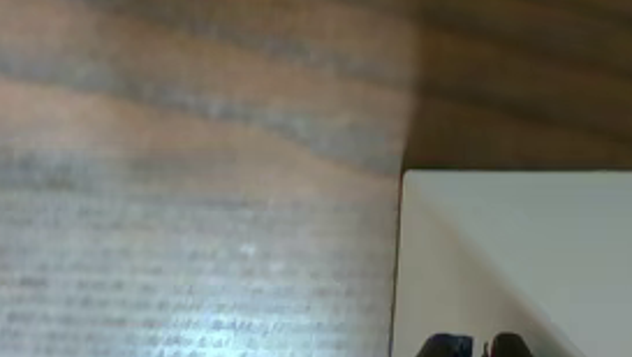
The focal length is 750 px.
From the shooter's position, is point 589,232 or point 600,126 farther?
point 600,126

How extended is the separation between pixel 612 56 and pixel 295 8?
0.239 ft

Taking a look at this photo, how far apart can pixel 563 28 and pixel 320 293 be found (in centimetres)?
7.9

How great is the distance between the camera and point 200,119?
154mm

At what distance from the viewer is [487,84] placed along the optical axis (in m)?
0.16

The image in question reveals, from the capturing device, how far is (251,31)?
151 millimetres

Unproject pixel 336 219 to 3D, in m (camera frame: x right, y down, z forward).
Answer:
(0.005, 0.008, 0.163)

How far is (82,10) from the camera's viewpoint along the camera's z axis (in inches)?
5.75

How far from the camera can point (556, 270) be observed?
0.11 meters

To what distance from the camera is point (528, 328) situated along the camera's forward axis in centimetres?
9.9

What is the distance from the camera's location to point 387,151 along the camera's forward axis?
161 mm

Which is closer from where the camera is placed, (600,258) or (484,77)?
(600,258)

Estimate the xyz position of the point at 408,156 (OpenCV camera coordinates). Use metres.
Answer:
(0.020, -0.005, 0.162)

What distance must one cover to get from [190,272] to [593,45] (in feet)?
0.33

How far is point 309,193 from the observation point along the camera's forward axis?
6.34 inches

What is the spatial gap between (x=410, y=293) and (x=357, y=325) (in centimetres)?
1.9

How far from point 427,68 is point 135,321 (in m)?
0.08

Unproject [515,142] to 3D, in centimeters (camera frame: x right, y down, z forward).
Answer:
(4.5, -0.8, 16.4)

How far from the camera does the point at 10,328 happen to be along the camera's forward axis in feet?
0.52

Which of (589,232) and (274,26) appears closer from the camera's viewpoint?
(589,232)
